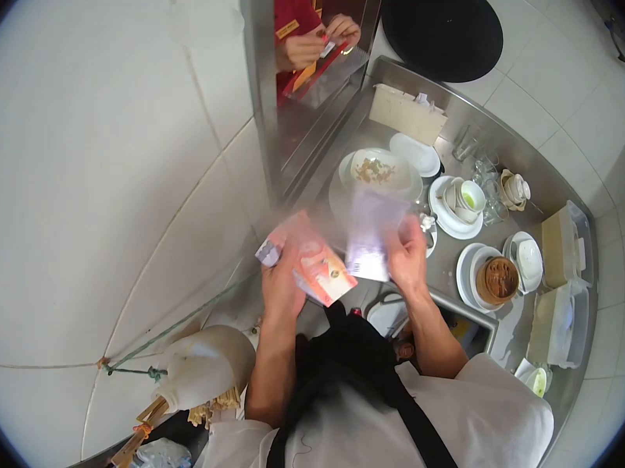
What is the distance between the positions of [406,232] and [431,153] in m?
0.531

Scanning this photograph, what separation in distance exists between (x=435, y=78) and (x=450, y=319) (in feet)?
3.279

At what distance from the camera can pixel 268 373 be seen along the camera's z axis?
338mm

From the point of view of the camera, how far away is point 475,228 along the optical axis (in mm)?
674

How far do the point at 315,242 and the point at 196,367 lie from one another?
0.281m

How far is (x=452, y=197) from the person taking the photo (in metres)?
0.653

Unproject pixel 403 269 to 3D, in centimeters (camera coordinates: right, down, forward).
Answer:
(13.4, 5.3, 33.7)

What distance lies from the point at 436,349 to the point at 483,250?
46.6cm

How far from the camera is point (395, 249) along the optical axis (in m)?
0.341

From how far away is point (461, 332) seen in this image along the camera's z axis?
2.899 feet

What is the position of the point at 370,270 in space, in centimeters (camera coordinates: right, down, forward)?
(9.3, 5.8, 37.5)

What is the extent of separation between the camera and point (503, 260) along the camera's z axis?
588 mm

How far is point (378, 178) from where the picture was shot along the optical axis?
587mm

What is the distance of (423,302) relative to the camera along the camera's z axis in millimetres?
331

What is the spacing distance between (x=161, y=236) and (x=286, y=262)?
0.573 feet

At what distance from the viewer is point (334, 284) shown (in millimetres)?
389

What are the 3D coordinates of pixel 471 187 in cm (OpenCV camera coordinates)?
(52.3, -14.8, 65.9)
